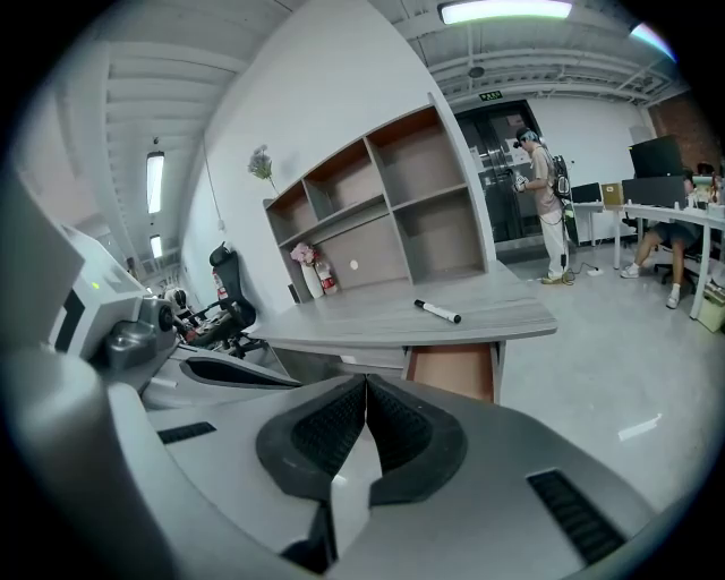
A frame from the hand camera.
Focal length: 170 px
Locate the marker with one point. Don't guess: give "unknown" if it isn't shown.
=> (436, 312)
